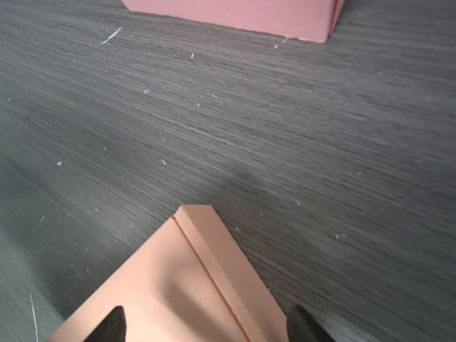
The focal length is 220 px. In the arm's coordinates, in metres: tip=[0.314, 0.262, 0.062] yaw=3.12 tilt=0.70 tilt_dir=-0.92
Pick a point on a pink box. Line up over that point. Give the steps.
Pink box: pixel (294, 12)
Going straight down, the gripper lands at: (205, 317)
Error right in the image: about 0.036 m
Error up in the image: about 0.130 m
Image right, in the arm's axes = (cos(yaw), sin(yaw)) = (cos(3.12), sin(3.12)) = (-1.000, 0.022)
Image up, in the arm's axes = (-sin(yaw), cos(yaw)) = (-0.022, -1.000)
Move = error right * image right + error up * image up = 0.036 * (-1.000, 0.022) + 0.130 * (-0.022, -1.000) = (-0.039, -0.129) m
Goal = tip + move = (0.314, 0.262) + (-0.039, -0.129) = (0.275, 0.133) m
Distance to move = sqrt((-0.039)^2 + (-0.129)^2) = 0.135 m
Lined up already (within 0.02 m)? 0.135 >= 0.02, so no
